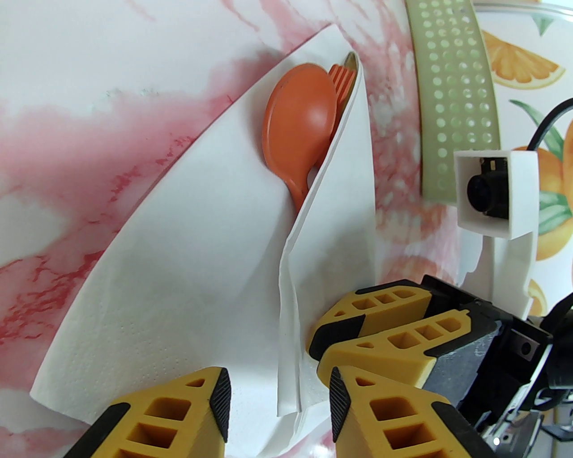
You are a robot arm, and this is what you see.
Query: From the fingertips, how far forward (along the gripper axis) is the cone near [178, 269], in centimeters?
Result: Something like 1.1 centimeters.
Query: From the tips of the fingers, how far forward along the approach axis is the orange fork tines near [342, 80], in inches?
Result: Roughly 2.9 inches.
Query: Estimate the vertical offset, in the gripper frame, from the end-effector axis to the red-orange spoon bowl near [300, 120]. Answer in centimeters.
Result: Move 7.0 centimeters up.
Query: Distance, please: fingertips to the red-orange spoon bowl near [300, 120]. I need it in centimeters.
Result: 8.8 centimeters from the fingertips.
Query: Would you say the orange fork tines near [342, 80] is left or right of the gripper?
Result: Right for the orange fork tines near [342, 80].
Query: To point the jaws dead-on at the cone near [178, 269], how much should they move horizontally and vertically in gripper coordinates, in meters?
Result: You'd move 0.024 meters to the left and 0.033 meters up.
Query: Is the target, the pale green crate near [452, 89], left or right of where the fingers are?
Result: The answer is right.
